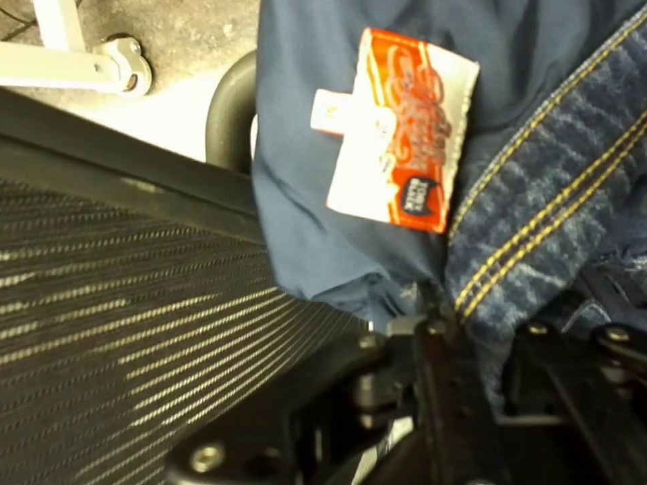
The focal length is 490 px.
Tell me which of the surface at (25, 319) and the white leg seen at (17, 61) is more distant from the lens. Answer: The white leg seen at (17, 61).
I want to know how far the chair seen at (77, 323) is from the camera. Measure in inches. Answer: 8.3 in.
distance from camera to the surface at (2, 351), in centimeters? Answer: 19.1 cm.
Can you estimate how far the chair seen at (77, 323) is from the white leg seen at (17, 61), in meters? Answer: 0.771 m.
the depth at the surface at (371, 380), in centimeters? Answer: 11.7 cm.
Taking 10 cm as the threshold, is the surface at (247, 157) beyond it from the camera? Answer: Yes.
